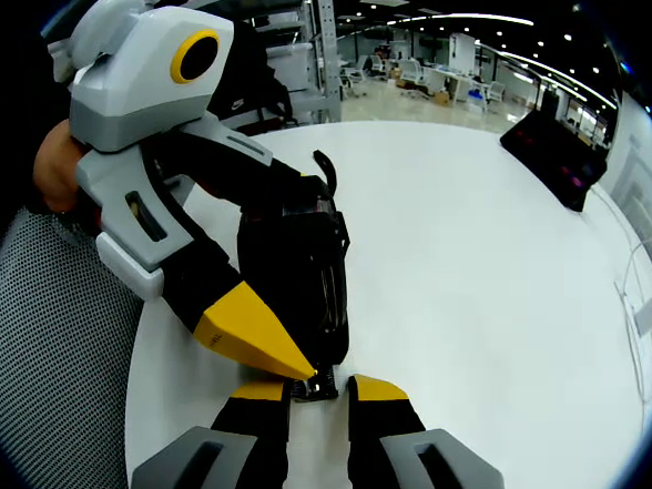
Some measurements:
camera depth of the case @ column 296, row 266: 4.2 inches
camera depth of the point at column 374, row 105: 100.9 inches
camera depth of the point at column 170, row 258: 2.7 inches
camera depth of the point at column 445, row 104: 110.7 inches
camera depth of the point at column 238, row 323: 2.9 inches
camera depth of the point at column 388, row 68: 132.7 inches
